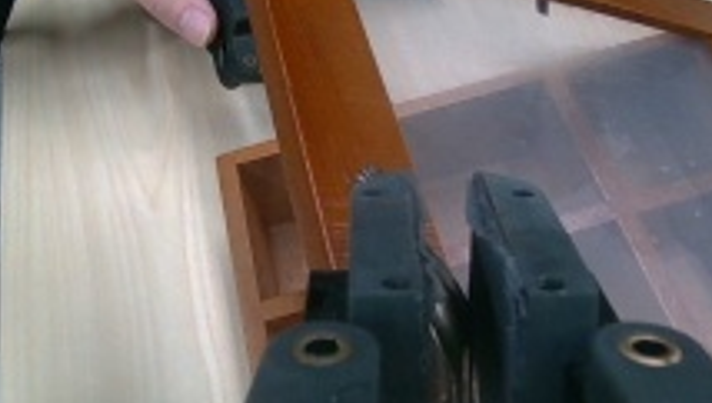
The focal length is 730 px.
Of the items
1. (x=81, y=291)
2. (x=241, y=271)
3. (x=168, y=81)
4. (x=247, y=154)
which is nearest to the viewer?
(x=241, y=271)

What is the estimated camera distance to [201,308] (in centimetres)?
29.6

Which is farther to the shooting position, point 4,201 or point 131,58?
point 131,58

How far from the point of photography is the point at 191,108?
350 mm

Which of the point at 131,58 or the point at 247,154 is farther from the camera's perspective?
the point at 131,58

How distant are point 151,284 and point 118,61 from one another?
0.13m

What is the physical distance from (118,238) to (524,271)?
0.27 m

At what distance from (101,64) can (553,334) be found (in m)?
0.34

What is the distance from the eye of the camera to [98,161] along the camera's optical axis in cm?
34.1

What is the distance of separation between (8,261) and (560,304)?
0.978 ft

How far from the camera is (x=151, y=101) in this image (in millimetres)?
356

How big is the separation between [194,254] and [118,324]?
41 mm

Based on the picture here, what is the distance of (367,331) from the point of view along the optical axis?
7.3 cm

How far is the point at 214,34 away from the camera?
11.40 inches

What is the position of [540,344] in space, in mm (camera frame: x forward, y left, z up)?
(77, -20, -15)

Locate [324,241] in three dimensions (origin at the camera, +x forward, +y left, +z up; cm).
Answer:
(12.4, 0.5, -0.7)

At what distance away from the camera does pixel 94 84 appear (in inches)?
14.44

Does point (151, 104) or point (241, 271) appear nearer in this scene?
point (241, 271)

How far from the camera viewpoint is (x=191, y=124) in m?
0.34

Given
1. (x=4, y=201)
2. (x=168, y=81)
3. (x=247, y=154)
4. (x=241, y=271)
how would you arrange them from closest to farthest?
(x=241, y=271) < (x=247, y=154) < (x=4, y=201) < (x=168, y=81)

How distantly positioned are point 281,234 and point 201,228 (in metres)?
0.04

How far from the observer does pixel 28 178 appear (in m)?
0.34

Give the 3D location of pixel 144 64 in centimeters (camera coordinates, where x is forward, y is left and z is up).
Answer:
(37.0, 10.7, 7.0)
